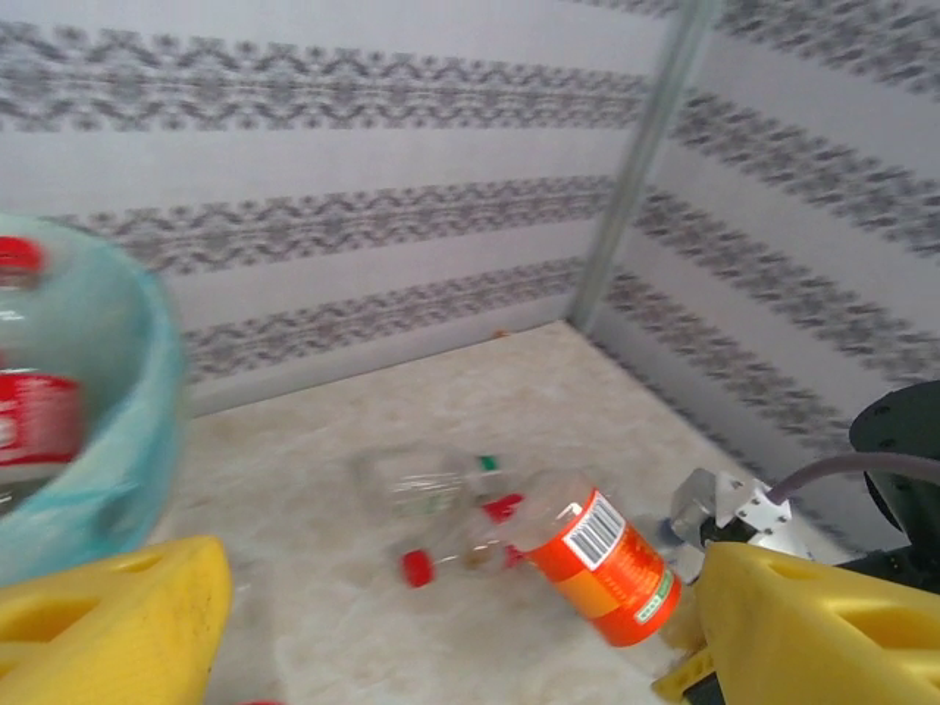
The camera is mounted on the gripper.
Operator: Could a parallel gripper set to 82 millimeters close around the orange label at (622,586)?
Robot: yes
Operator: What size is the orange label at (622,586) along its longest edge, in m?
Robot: 0.075 meters
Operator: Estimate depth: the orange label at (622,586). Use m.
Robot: 0.304 meters
